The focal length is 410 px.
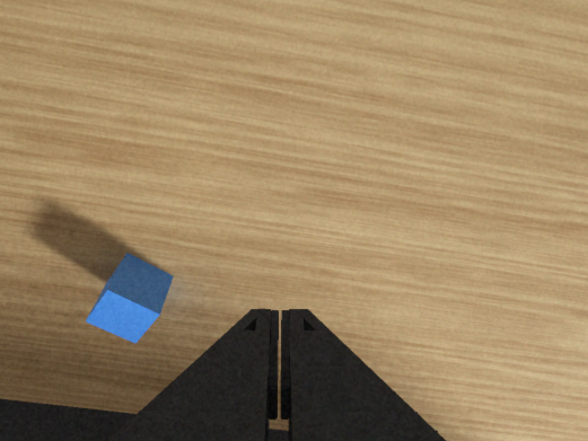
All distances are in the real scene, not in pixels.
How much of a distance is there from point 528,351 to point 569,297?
48mm

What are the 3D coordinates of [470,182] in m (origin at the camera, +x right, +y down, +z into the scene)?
(0.082, -0.018, 0.191)

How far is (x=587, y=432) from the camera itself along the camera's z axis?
315 millimetres

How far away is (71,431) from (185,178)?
39.5 cm

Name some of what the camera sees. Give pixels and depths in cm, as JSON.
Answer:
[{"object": "block", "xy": [131, 299], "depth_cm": 19.7}]

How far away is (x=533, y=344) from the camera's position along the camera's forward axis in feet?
0.844

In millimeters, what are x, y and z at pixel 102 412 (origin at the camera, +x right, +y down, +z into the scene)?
(-215, 214, 461)

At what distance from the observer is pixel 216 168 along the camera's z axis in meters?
0.186

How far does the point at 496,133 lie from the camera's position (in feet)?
0.581

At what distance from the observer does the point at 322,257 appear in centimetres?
21.7

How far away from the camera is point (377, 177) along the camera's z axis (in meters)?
0.189

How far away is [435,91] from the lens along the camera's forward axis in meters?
0.166

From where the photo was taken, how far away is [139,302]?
0.651ft

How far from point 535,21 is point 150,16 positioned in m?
0.144

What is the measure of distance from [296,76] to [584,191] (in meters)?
0.146

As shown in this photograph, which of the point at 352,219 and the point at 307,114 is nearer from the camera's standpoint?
the point at 307,114
